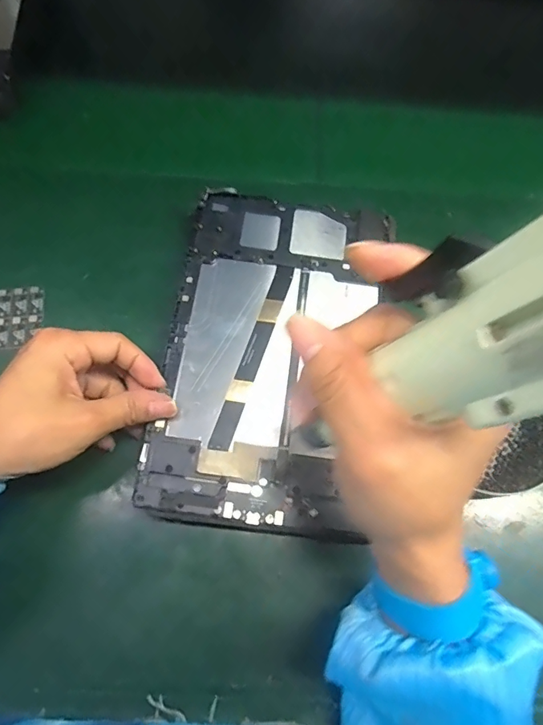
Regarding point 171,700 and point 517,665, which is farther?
point 171,700

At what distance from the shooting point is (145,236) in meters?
0.371

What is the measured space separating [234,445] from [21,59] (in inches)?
16.61

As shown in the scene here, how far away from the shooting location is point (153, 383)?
0.290m

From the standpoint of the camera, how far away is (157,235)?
372 millimetres

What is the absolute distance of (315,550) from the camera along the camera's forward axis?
0.950ft

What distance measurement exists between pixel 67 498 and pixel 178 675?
0.422 ft

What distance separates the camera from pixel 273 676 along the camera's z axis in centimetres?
26.7

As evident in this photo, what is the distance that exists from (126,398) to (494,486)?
0.247 m

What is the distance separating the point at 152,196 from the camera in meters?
0.387

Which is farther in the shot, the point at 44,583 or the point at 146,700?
the point at 44,583

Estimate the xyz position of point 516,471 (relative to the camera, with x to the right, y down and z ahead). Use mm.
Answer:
(165, 73, 305)

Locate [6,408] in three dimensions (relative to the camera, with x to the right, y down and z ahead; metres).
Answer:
(-0.141, 0.024, 0.240)

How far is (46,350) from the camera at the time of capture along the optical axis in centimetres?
25.2

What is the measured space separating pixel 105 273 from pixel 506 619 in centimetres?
33.9

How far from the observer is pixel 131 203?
38.6cm

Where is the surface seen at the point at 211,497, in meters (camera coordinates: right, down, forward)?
(-0.037, 0.083, 0.277)

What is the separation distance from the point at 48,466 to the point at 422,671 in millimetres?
207

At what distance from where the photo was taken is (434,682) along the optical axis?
0.172 meters

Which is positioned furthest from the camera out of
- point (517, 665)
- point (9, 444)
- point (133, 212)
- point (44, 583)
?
point (133, 212)

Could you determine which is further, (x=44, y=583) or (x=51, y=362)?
(x=44, y=583)

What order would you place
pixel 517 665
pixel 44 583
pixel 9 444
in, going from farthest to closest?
1. pixel 44 583
2. pixel 9 444
3. pixel 517 665

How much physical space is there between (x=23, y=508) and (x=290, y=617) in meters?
0.185
